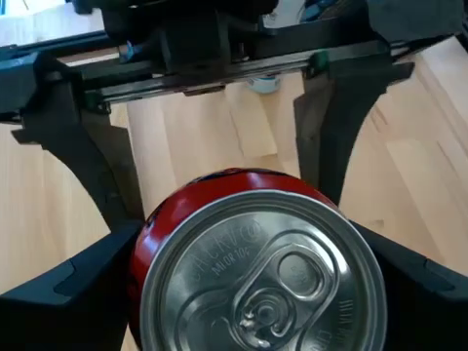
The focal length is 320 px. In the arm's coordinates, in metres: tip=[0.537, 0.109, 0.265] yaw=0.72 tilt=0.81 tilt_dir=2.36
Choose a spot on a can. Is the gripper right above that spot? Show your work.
Can: at (256, 272)
Going straight down, the gripper lands at: (228, 233)
Error right in the image ≈ 0.004 m
Error up in the image ≈ -0.020 m
Image right, in the arm's axes = (cos(yaw), sin(yaw)) = (cos(0.72), sin(0.72)) = (0.752, 0.659)
Image up, in the arm's axes = (-sin(yaw), cos(yaw)) = (-0.659, 0.752)
Move = error right × image right + error up × image up = 0.004 × (0.752, 0.659) + (-0.020) × (-0.659, 0.752) = (0.016, -0.012) m
Goal = tip + move = (0.537, 0.109) + (0.016, -0.012) = (0.553, 0.097) m
Length of the move = √(0.016² + (-0.012)²) = 0.02000 m
Lined up (within 0.02 m)? 0.02000 ≥ 0.02, so no
